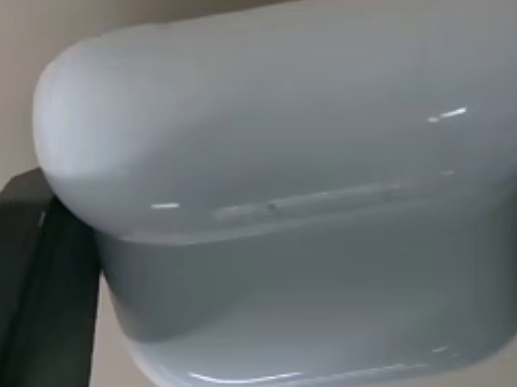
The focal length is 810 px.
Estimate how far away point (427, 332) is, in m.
0.088
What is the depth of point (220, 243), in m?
0.083
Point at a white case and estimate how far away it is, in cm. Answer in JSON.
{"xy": [309, 191], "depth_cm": 7.7}
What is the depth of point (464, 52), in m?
0.076
